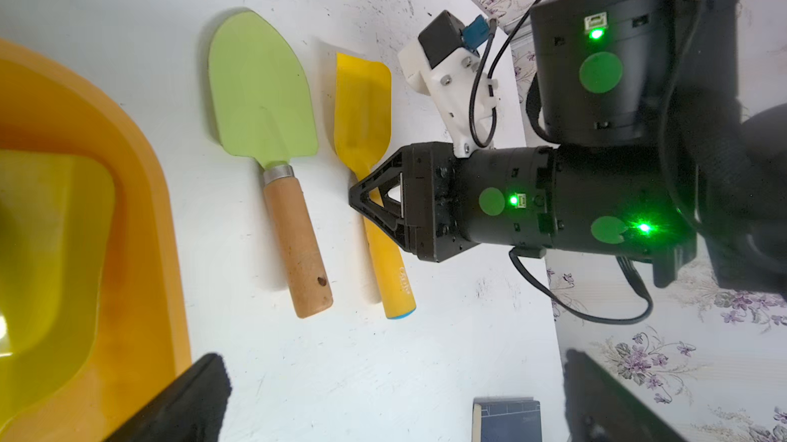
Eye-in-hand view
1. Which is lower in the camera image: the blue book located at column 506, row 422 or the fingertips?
the blue book located at column 506, row 422
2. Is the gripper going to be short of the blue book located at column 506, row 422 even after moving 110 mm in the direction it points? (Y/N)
Y
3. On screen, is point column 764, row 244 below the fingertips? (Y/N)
N
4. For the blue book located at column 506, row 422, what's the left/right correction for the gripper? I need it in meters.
right by 0.125 m
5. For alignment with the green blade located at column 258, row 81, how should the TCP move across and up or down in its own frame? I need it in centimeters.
left by 9.6 cm and up by 4.0 cm
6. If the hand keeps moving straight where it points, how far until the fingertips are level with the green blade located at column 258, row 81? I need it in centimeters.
16.8 cm
